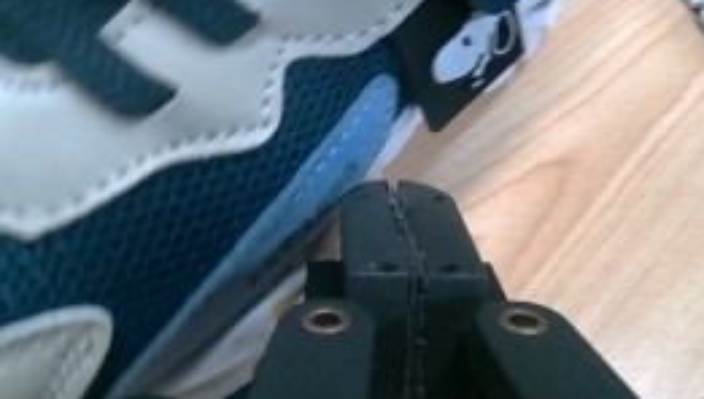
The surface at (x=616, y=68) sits 184 millimetres from the camera.
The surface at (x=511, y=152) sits 157 millimetres from the camera.
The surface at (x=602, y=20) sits 192 millimetres from the camera.
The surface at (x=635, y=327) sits 144 millimetres from the camera.
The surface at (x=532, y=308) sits 78 millimetres from the camera.
